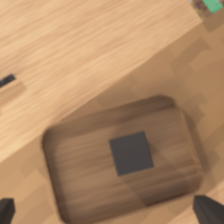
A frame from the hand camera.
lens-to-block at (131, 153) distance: 0.316 m
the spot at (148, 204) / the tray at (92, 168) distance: 0.092 m
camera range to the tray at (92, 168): 0.358 m
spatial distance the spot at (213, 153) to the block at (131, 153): 0.135 m
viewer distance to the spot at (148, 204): 0.351 m
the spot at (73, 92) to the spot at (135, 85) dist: 0.096 m
